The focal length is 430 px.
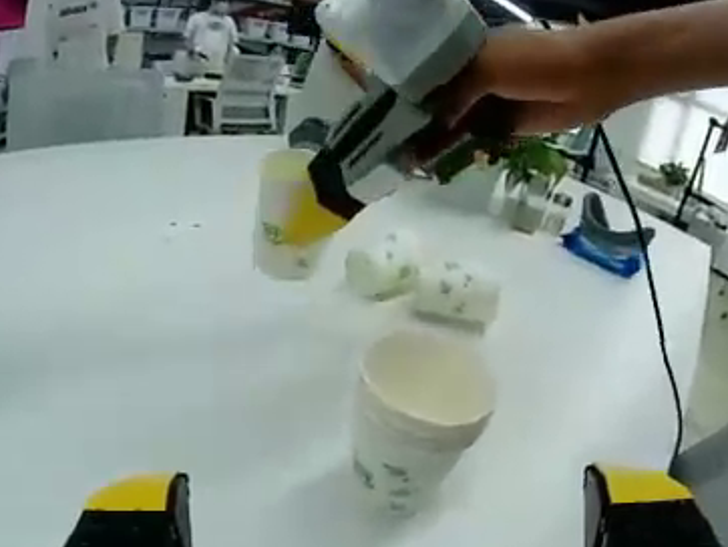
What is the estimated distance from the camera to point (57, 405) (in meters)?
0.243

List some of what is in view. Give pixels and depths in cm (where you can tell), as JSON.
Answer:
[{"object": "white table", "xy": [35, 358], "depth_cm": 27.1}, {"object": "black cable", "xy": [654, 304]}, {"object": "pale yellow paper cup", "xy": [280, 218], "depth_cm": 29.2}]

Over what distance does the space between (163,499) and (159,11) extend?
5261mm

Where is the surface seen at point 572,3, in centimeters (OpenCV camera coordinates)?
(264.2, -352.4, 420.4)

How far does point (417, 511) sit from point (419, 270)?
266 millimetres

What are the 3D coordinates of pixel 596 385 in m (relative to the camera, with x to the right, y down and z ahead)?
(0.249, 0.120, 0.398)

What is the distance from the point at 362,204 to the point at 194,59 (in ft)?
12.639

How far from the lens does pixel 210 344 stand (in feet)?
1.146

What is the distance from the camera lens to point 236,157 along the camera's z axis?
91.7 centimetres

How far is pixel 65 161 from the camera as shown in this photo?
712 millimetres

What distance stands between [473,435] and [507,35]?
21.3cm

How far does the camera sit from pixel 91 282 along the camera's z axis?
1.259 feet

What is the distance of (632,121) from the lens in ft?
14.475

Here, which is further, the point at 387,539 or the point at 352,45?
the point at 387,539

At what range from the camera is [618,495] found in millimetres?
78

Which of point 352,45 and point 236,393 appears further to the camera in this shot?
point 236,393

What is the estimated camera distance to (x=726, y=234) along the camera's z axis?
90.24 inches

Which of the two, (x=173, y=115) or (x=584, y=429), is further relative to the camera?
(x=173, y=115)
